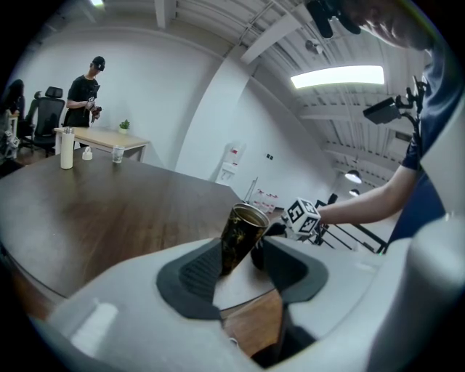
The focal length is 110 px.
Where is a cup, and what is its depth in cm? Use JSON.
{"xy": [240, 236], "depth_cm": 20.1}
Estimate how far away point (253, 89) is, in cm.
167.9
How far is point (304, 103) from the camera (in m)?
1.958
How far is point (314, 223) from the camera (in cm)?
26.5
